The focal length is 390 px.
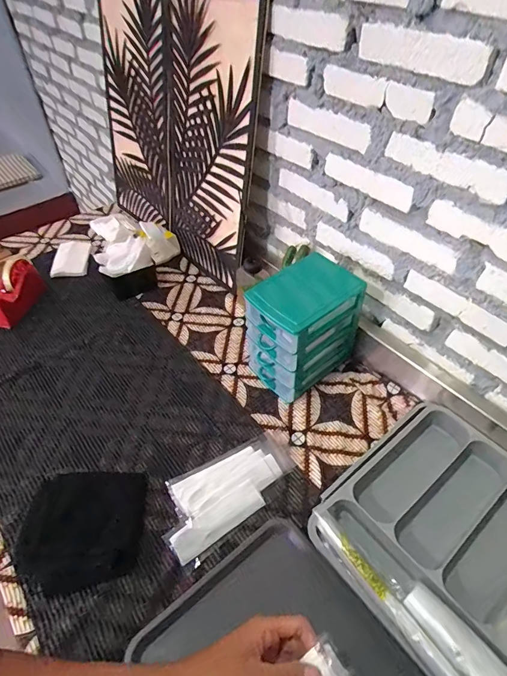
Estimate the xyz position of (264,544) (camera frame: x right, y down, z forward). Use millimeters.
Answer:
(16, 312, 596)

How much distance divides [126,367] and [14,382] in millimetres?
231

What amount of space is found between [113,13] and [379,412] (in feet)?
3.886

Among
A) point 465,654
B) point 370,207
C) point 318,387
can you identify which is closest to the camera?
point 465,654

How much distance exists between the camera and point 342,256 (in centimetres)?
82.4

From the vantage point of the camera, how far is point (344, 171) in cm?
70.5

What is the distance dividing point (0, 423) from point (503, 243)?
3.006 feet

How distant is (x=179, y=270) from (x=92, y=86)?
0.917 meters

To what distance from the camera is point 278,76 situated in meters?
0.721

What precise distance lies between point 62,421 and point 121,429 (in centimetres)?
11.7

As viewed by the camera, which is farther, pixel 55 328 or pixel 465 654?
pixel 55 328

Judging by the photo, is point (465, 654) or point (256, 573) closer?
point (465, 654)

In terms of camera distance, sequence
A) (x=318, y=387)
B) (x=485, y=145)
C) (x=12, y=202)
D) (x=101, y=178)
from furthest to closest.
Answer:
(x=12, y=202)
(x=101, y=178)
(x=318, y=387)
(x=485, y=145)

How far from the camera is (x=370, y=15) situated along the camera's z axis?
550 millimetres

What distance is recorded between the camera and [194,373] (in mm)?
852

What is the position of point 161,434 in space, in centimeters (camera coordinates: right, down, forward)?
(-17.4, 18.3, 74.3)

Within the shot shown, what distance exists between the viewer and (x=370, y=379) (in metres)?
0.823

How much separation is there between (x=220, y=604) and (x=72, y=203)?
7.693 ft

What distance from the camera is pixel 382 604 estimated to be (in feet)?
1.586

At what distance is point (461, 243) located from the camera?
592mm

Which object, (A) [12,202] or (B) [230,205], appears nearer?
(B) [230,205]

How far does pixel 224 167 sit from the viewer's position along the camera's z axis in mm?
869

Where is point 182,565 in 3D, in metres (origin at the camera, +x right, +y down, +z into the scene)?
(-0.104, 0.335, 0.580)
